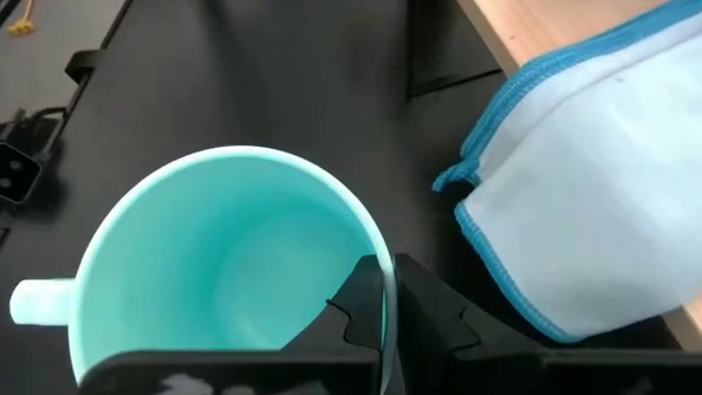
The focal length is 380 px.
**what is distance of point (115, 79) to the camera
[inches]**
16.1

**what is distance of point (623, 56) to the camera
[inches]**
6.4

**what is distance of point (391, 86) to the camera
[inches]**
14.6

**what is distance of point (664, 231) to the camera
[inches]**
5.0

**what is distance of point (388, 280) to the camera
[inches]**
3.6

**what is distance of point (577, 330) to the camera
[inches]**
5.8

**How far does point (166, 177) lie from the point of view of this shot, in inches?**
4.2

